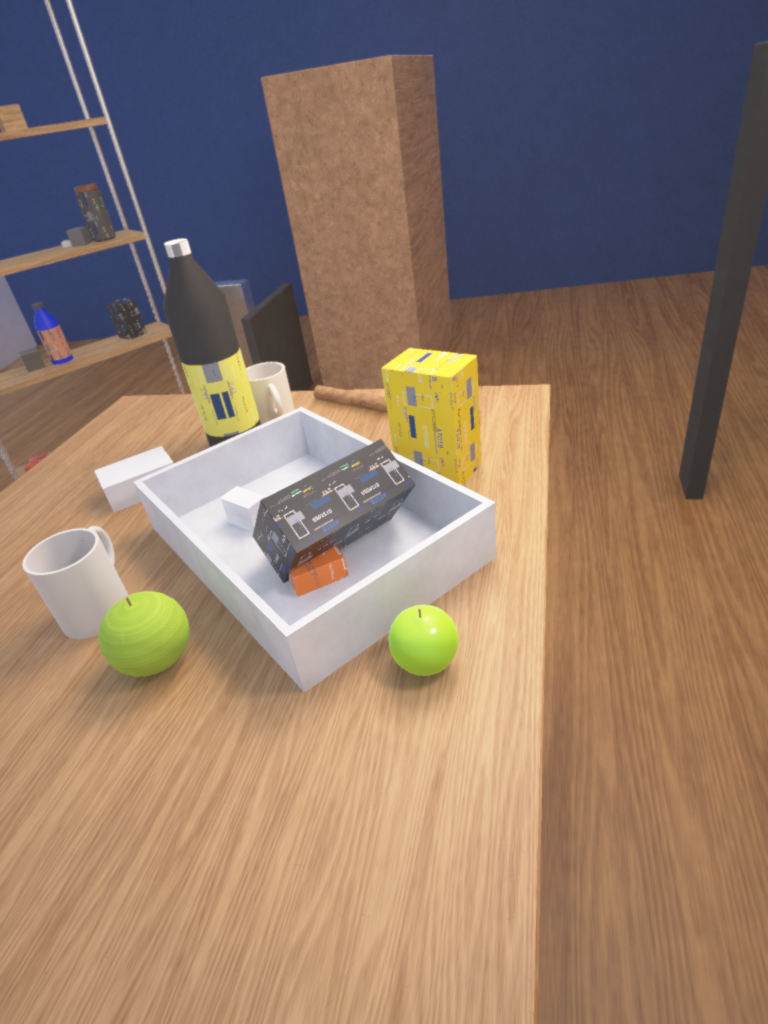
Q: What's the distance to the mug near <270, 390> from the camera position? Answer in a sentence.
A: The mug near <270, 390> lies at roughly 985 mm from the camera.
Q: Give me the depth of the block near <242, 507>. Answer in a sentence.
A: The camera is separated from the block near <242, 507> by 756 mm.
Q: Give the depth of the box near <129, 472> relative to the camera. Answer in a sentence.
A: From where the picture was taken, the box near <129, 472> is about 867 mm away.
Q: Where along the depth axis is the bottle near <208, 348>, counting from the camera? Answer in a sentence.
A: The camera is separated from the bottle near <208, 348> by 851 mm.
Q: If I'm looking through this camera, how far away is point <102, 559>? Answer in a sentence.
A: The depth of point <102, 559> is 644 mm.
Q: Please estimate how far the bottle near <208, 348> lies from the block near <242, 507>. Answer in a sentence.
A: Going straight from the bottle near <208, 348> to the block near <242, 507> covers 253 mm.
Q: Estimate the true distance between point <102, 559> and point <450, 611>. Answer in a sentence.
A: The distance from point <102, 559> to point <450, 611> is 372 mm.
